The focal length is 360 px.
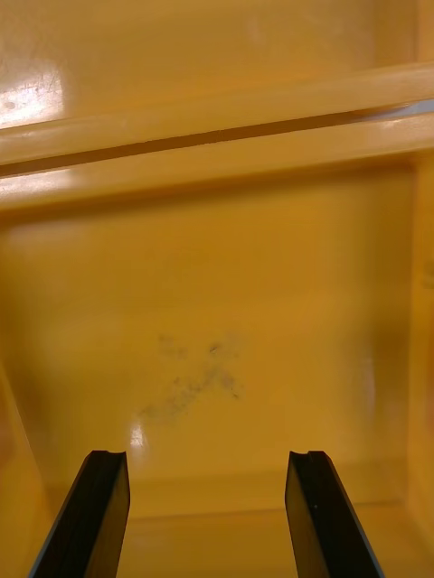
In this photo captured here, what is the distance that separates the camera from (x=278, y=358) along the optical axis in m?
0.257

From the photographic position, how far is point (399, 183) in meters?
0.220

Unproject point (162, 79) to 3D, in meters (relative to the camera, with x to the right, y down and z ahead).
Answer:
(-0.027, -0.122, 0.206)

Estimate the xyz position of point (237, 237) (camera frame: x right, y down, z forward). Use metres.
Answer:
(0.018, -0.033, 0.233)

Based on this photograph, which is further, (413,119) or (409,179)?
(409,179)

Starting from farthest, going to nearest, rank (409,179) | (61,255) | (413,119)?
(61,255)
(409,179)
(413,119)

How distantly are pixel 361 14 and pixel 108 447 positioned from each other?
335mm

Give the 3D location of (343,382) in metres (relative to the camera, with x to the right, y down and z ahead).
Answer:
(0.098, 0.069, 0.261)

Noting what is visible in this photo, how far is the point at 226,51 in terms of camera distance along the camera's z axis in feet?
0.659

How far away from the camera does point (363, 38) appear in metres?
0.197

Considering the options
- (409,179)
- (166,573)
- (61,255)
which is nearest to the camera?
(409,179)

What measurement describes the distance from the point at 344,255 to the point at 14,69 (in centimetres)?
23.1

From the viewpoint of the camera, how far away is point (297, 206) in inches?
8.91

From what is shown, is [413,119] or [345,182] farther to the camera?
[345,182]

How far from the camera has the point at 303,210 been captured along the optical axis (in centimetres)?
22.7

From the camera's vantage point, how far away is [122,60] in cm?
20.4

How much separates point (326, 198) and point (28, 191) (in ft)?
0.556

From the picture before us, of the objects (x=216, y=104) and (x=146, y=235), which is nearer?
(x=216, y=104)

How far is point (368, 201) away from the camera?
0.734 ft

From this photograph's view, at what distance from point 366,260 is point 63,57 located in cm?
22.3

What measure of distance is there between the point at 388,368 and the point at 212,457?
0.493 feet

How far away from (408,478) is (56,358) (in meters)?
0.290

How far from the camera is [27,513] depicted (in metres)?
0.280
